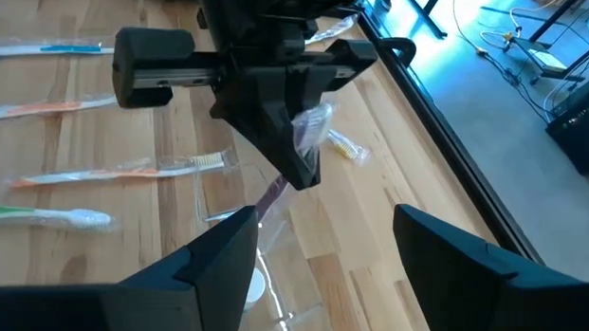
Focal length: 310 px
What's the z-distance of pixel [284, 252] from the camera? Answer: Its depth is about 31.3 cm.
Could you estimate how far pixel [483, 88] is from the camera? Answer: Its depth is about 252.9 cm.
what's the real distance pixel [483, 88] to pixel [559, 42] Answer: My estimate is 145.8 cm.
depth check: pixel [559, 42] beyond pixel [479, 272]? Write 1 for yes and 0 for no. Answer: 1
